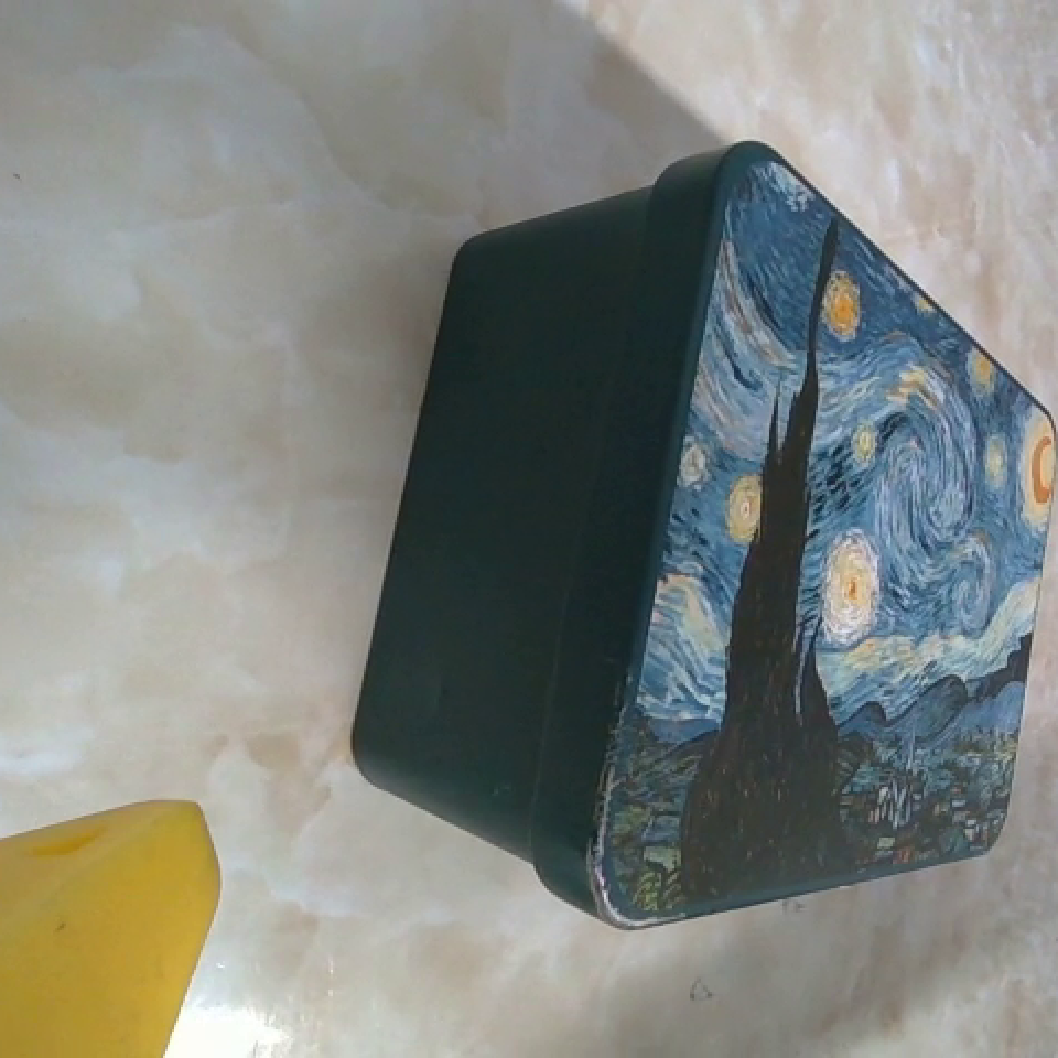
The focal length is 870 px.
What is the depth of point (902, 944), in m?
0.38
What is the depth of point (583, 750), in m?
0.13
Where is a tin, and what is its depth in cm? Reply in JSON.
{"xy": [832, 552], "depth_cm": 16.7}
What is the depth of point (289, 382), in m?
0.16
